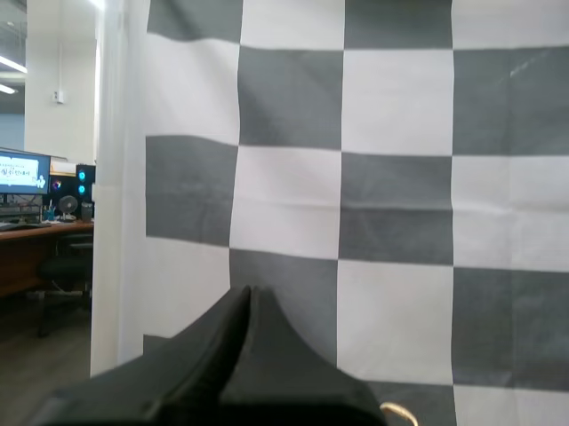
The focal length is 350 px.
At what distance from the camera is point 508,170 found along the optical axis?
0.476 meters

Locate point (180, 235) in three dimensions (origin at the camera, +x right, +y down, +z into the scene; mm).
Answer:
(-168, 36, 524)

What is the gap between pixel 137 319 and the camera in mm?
553

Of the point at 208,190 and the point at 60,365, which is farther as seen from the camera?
the point at 60,365

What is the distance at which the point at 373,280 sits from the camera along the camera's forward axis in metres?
0.483

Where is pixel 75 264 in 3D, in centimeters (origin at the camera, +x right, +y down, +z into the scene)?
(-163.1, 40.0, 259.4)

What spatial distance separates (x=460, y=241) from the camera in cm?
47.6

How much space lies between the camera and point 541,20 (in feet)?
1.585

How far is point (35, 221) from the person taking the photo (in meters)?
3.142

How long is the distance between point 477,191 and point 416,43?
9.20 inches

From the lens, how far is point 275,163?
0.507m

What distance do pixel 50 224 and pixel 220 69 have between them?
3.101 m

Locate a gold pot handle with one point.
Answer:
(399, 414)

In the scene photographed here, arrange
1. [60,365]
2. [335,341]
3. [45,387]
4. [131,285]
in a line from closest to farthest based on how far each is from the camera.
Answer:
[335,341] → [131,285] → [45,387] → [60,365]

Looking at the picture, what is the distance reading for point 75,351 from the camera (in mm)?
2201

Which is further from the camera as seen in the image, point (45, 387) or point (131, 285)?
point (45, 387)

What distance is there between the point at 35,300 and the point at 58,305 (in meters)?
0.508

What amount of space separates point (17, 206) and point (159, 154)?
3348 millimetres
